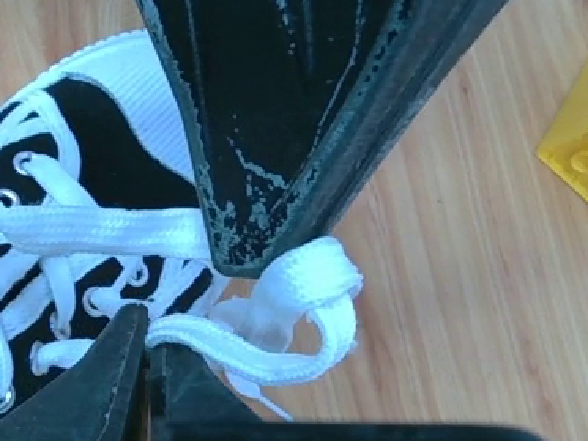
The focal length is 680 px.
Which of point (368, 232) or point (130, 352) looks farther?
point (368, 232)

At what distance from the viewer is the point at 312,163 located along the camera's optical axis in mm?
98

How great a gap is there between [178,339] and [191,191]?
10.1 centimetres

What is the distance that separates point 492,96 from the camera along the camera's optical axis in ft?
1.091

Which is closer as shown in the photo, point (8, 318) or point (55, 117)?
point (8, 318)

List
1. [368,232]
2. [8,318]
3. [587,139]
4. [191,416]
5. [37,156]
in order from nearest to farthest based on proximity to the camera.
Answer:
[191,416]
[8,318]
[37,156]
[368,232]
[587,139]

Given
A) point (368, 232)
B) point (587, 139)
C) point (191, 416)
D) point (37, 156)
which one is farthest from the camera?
point (587, 139)

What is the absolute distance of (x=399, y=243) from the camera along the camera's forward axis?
29.3 centimetres

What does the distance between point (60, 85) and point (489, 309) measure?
0.201 m

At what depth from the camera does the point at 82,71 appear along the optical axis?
209mm

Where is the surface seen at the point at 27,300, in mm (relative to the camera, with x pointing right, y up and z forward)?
(-66, -20, 159)

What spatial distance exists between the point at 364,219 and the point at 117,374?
19.6cm

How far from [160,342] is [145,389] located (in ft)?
0.056

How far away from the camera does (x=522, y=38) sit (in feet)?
1.144

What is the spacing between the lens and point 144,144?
8.35 inches

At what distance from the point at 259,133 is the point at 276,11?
0.69 inches

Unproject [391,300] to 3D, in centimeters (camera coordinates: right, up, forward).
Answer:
(3.8, -3.3, 28.5)

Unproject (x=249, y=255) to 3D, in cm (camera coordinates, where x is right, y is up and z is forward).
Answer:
(-0.7, -0.6, 11.0)

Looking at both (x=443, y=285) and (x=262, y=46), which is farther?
(x=443, y=285)

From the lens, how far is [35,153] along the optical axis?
18.3cm

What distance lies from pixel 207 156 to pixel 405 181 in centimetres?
20.2

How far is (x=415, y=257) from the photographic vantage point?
0.295m

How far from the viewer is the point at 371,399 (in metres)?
0.272
